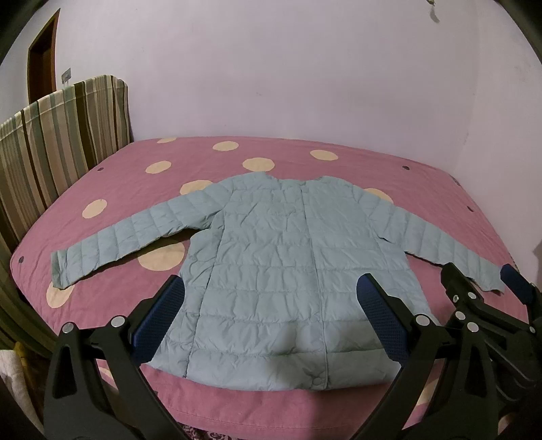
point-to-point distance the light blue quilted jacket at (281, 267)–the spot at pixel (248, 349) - 14 centimeters.
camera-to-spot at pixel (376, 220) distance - 45 centimeters.
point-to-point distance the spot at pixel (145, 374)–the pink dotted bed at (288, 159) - 72 centimeters.
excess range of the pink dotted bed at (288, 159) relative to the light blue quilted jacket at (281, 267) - 38 centimeters.
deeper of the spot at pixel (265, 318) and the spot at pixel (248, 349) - The spot at pixel (265, 318).
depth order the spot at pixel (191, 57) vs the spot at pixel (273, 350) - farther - The spot at pixel (191, 57).
